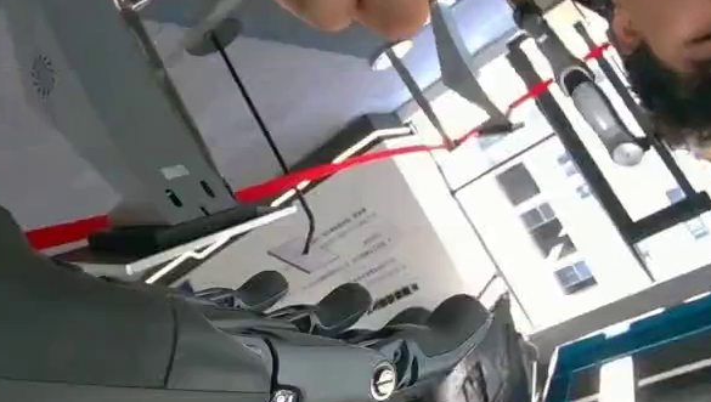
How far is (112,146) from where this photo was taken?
1081 mm

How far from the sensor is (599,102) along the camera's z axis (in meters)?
1.633

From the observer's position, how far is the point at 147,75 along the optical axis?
1186 millimetres

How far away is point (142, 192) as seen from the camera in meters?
1.072

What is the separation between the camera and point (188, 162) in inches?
45.46

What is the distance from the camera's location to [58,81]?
1.118 meters

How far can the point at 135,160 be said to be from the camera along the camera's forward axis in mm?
1085

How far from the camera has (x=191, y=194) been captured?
112.6cm
